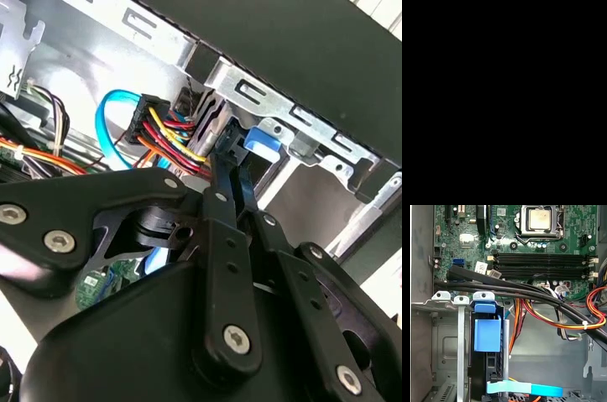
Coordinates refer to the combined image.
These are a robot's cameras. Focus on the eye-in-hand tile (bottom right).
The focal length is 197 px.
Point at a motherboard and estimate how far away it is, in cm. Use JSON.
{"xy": [523, 235], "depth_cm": 29.4}
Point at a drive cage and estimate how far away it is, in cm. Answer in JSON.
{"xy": [485, 335], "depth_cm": 15.9}
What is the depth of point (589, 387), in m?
0.31
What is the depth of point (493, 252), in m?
0.28
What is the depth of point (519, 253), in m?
0.29
